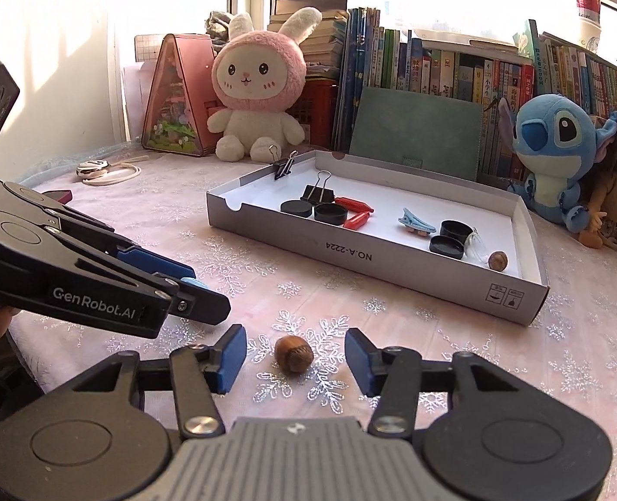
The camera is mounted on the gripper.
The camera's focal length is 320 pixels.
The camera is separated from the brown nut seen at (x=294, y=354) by 158 millimetres.
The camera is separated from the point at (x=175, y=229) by 298 millimetres.
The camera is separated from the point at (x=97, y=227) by 171 millimetres.
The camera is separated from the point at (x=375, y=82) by 525 millimetres.
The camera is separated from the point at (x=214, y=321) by 170 millimetres.
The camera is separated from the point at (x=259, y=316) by 203 millimetres.
